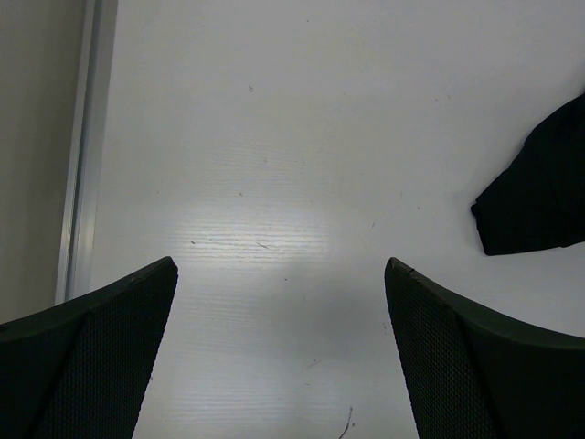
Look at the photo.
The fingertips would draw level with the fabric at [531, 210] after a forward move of 0.16 meters.
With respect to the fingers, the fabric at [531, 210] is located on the right.
